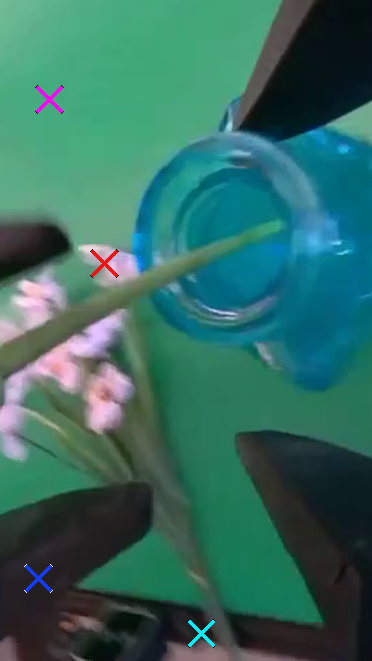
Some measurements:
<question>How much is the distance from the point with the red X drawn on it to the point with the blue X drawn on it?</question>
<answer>21.3 centimetres</answer>
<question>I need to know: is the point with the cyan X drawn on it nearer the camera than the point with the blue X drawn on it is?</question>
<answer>no</answer>
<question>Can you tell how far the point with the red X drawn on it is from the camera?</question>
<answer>27.1 centimetres</answer>
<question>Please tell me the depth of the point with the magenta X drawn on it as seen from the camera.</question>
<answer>27.7 centimetres</answer>
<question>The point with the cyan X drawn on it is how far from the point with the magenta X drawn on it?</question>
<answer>35.8 centimetres</answer>
